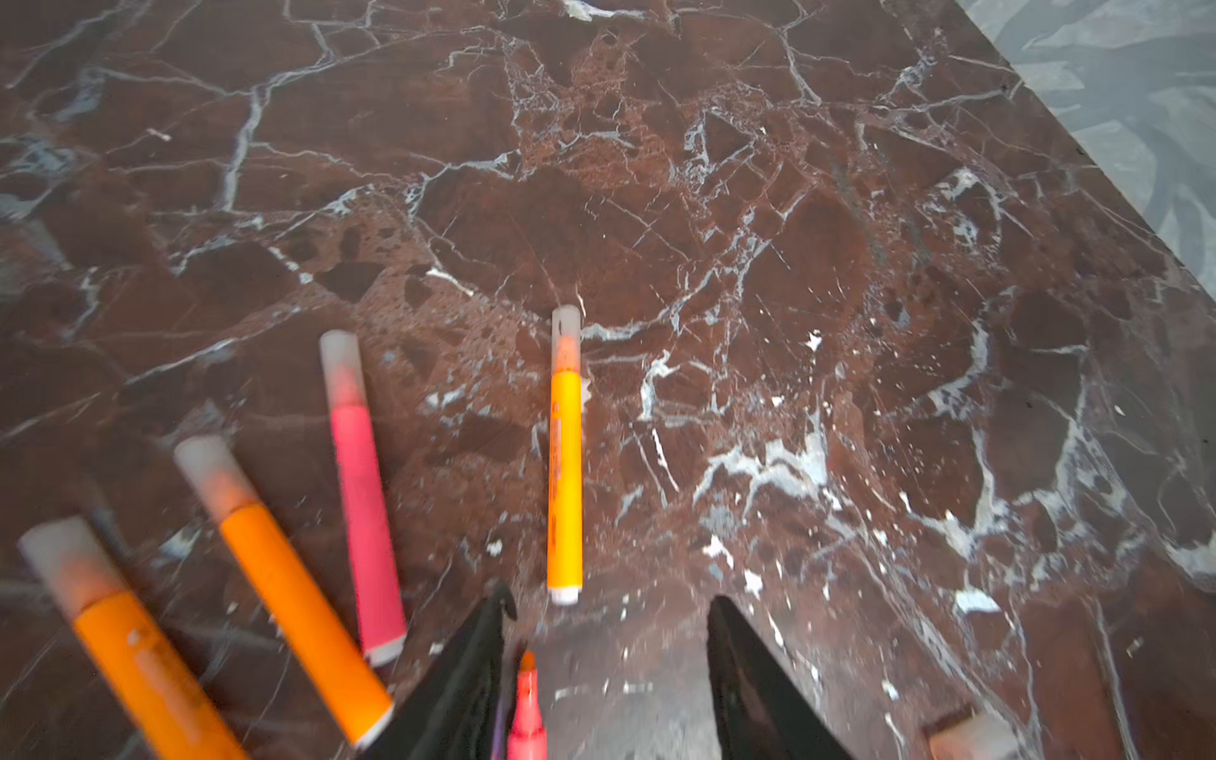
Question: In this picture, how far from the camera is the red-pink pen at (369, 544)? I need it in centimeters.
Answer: 17.3 centimeters

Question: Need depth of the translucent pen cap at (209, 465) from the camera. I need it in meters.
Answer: 0.171 meters

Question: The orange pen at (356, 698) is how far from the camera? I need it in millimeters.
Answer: 157 millimeters

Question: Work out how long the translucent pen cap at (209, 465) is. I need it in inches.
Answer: 1.4 inches

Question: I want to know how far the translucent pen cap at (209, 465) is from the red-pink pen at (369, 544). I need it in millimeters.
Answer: 70 millimeters

